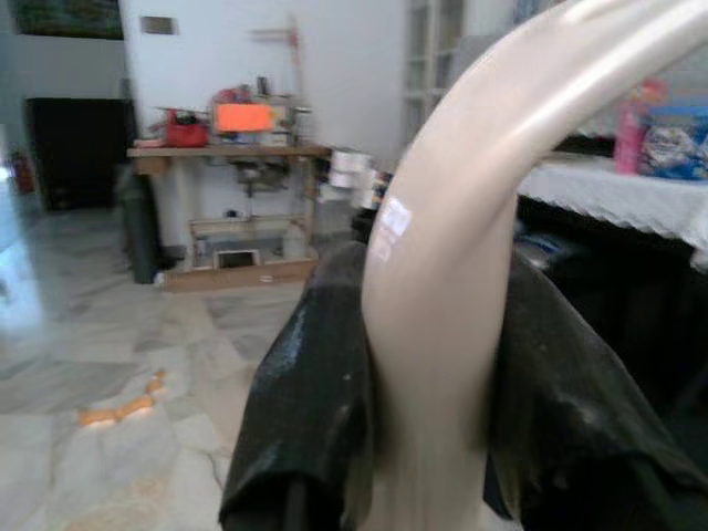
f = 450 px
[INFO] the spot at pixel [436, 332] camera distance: 6.1 cm
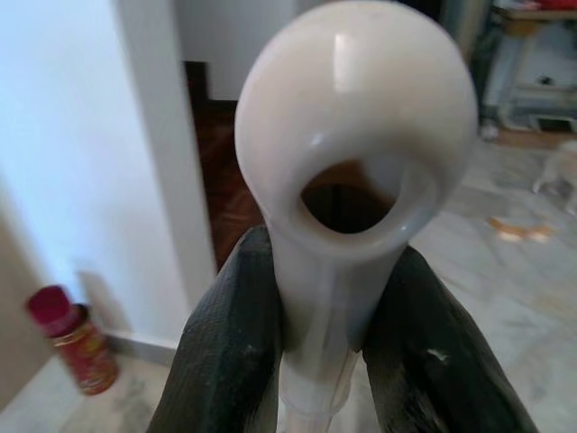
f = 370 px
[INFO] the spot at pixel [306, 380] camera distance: 9.4 cm
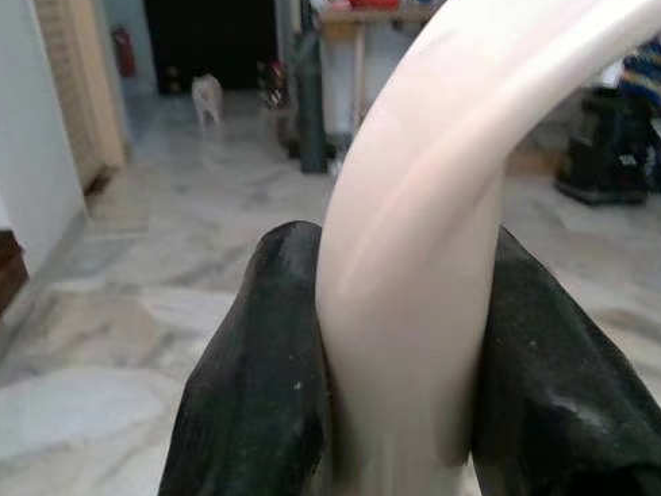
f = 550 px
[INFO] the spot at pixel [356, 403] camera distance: 6.4 cm
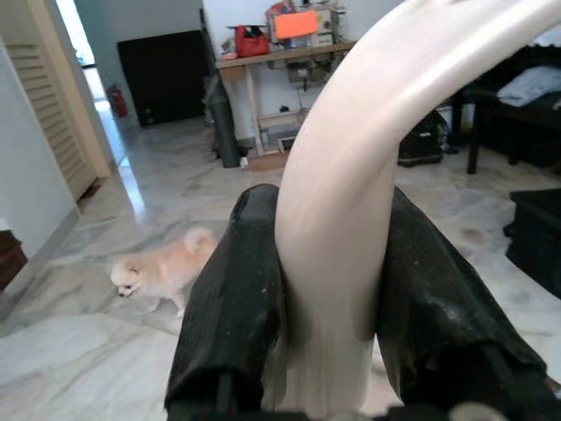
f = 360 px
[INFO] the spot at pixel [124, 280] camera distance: 99.9 cm
